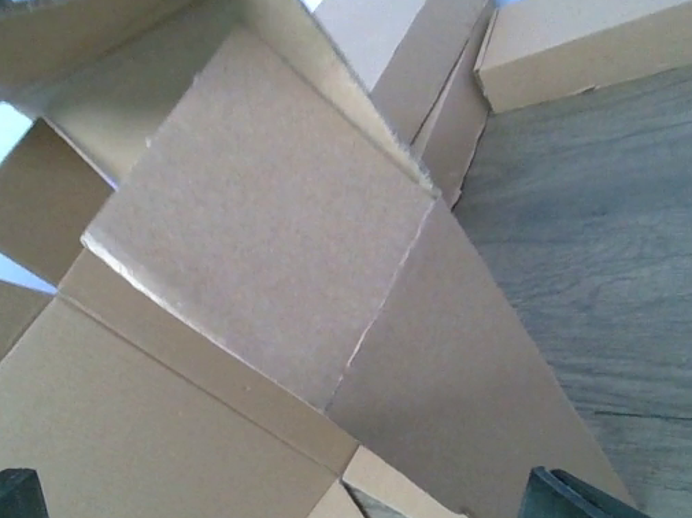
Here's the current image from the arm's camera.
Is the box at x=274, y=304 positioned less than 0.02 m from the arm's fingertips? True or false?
False.
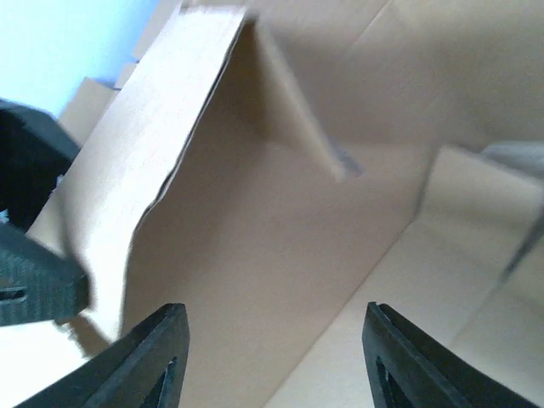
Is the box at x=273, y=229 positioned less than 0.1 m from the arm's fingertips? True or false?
True.
